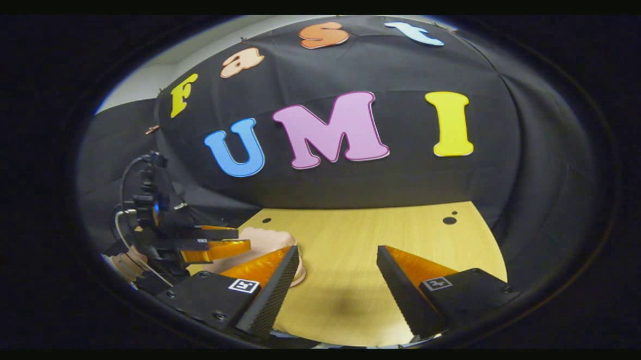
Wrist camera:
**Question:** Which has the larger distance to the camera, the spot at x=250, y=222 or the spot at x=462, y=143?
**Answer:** The spot at x=250, y=222.

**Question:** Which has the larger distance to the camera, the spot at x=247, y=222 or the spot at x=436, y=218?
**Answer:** The spot at x=247, y=222.

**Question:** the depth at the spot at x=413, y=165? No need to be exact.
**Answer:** 543 mm.

